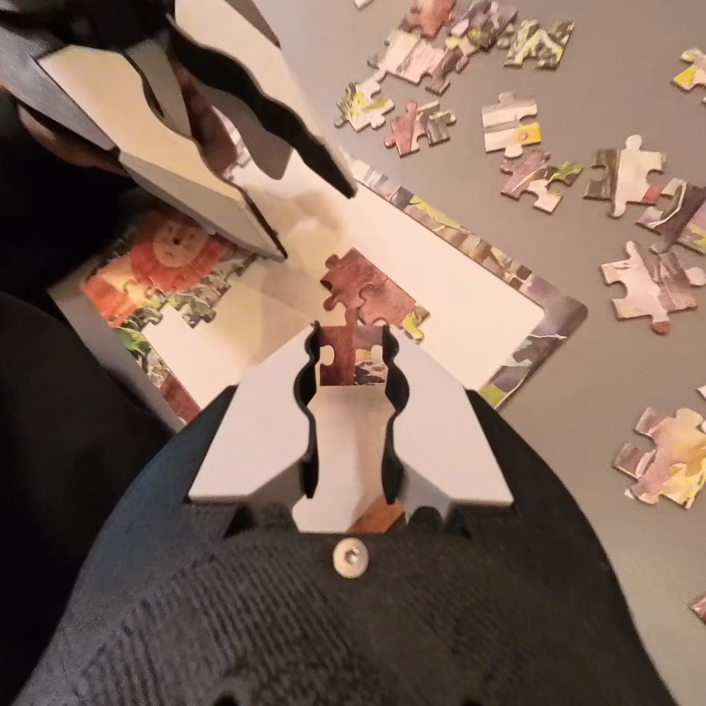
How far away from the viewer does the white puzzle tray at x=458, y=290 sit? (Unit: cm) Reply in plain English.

About 17.5 centimetres.

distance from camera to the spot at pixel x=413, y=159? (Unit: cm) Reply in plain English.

That's 19.9 centimetres.

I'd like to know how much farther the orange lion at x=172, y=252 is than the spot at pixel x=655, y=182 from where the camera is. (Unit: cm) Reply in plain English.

7.1 centimetres behind.

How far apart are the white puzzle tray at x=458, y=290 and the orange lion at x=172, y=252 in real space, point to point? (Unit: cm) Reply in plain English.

Just about 21.6 centimetres.

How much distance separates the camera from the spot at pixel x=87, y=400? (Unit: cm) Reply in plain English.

18.3 centimetres or so.

